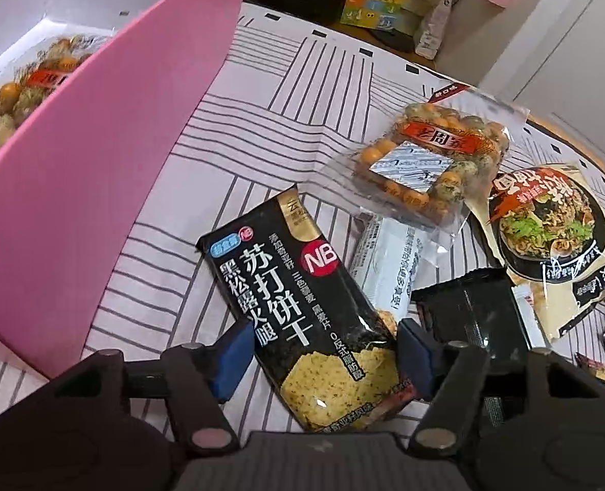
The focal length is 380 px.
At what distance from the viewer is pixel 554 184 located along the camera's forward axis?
0.258m

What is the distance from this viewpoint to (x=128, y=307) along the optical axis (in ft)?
0.515

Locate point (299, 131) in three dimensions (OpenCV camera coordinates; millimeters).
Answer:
(-3, -79, 256)

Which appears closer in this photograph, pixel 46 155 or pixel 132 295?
pixel 46 155

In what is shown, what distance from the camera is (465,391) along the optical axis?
7.3cm

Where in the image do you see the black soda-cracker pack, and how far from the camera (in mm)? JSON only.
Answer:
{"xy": [300, 310], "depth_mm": 157}

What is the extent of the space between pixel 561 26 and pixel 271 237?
49.08 inches

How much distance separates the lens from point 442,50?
4.606 ft

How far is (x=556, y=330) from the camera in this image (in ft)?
0.677

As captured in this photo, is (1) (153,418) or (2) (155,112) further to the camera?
(2) (155,112)

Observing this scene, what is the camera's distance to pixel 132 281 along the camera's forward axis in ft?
0.539

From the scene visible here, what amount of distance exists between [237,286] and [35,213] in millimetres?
97

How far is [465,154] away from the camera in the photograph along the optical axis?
9.26 inches

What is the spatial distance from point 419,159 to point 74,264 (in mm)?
204

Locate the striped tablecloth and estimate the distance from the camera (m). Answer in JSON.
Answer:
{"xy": [266, 92], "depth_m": 0.271}

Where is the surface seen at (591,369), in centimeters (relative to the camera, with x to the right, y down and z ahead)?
(20.4, 9.0, 20.4)

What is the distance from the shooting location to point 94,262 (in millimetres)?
135

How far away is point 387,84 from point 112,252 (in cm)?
29.0
